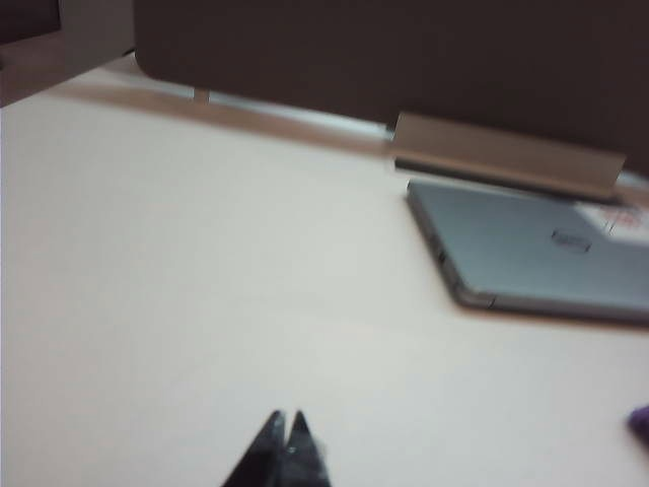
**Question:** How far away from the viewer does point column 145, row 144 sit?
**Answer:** about 22.5 in

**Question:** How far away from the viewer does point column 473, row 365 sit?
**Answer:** about 13.6 in

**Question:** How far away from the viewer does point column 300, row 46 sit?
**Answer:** about 27.6 in

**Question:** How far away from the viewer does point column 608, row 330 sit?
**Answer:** about 16.6 in

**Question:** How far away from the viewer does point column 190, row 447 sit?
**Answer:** about 9.7 in

